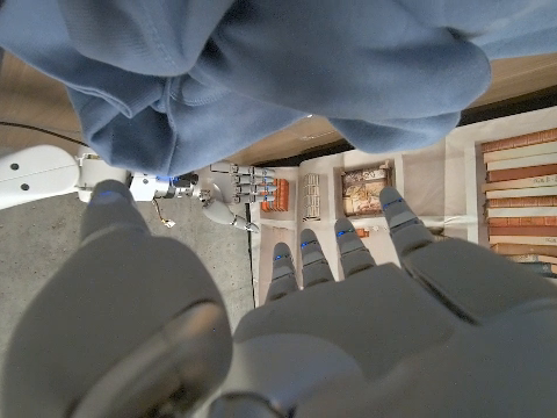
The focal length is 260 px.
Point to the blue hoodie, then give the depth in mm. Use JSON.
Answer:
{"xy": [283, 58], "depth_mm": 129}

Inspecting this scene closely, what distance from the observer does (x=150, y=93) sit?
0.215 meters

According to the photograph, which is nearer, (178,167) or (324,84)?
(324,84)

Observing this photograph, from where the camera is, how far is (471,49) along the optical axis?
0.517 ft

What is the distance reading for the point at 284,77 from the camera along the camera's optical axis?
0.435ft

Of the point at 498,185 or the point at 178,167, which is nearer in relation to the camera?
the point at 178,167

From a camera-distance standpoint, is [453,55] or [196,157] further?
[196,157]

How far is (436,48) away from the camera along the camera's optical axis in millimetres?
143

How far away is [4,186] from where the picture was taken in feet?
1.052

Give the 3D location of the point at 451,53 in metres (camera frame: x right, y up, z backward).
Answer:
(0.094, 0.077, -0.148)

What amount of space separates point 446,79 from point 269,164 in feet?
2.799

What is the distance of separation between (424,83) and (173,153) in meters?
0.193

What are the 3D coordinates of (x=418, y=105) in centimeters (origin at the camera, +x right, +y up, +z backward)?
(7.5, 5.2, -14.6)

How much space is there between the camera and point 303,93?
135mm

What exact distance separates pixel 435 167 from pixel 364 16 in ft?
1.965

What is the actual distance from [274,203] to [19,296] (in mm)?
749

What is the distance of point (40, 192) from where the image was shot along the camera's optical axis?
1.123ft

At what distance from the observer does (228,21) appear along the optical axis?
0.127m
